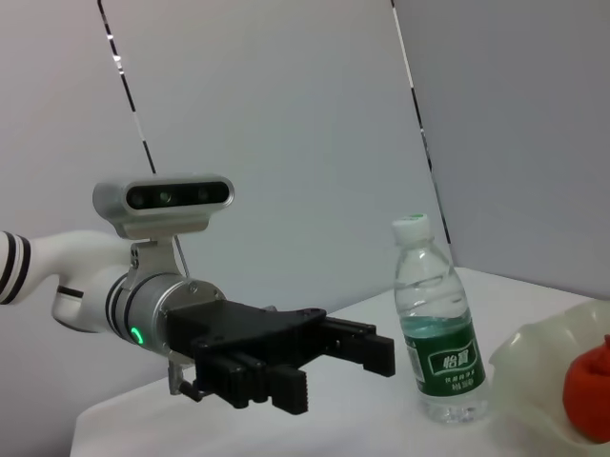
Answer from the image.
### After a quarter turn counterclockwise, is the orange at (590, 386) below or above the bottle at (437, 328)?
above

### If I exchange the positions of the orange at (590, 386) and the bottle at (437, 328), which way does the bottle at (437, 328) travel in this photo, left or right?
right

